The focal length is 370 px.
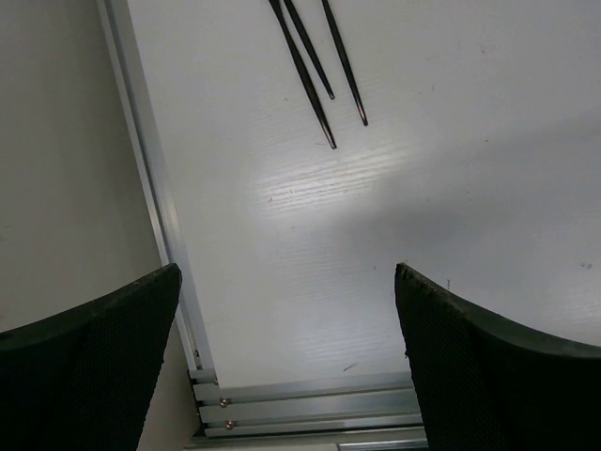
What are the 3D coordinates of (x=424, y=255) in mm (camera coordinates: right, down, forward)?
(122, 26, 360)

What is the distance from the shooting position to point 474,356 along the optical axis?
0.082 meters

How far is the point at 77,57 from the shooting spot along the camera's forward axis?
399mm

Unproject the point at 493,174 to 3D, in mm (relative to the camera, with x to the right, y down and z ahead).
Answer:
(177, -50, 336)

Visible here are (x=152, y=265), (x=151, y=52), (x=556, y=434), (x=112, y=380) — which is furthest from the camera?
(x=152, y=265)

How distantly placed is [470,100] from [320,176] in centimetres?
15.4

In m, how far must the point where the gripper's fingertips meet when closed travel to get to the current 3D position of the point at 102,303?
0.068

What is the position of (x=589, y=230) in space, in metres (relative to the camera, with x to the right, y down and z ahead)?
(0.256, 0.001, 0.324)

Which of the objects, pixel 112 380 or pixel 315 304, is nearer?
pixel 112 380

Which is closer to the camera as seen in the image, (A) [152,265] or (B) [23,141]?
(B) [23,141]

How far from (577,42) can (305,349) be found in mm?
380

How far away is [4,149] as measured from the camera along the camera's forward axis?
30.7 centimetres

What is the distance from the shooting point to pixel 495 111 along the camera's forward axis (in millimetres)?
329

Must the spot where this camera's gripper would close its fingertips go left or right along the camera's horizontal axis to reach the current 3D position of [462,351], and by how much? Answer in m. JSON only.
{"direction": "right", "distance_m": 0.045}

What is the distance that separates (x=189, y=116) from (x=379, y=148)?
0.675ft

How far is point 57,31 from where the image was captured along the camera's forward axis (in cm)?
38.3

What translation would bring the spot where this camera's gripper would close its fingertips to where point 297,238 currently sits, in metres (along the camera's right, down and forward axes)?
(0.003, -0.007, 0.238)

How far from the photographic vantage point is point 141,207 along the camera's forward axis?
448 mm

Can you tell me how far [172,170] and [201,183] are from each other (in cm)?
3.8

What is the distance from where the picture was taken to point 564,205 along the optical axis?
326 millimetres

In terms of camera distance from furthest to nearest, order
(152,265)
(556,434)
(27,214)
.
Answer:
(152,265) → (27,214) → (556,434)

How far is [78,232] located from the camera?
1.180 ft

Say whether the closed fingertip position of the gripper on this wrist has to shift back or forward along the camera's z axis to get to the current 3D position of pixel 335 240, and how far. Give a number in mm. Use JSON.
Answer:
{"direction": "forward", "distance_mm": 229}

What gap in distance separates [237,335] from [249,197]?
0.157 meters

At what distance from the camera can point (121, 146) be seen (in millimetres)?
436

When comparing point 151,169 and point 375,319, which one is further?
point 151,169

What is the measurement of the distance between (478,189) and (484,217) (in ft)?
0.088
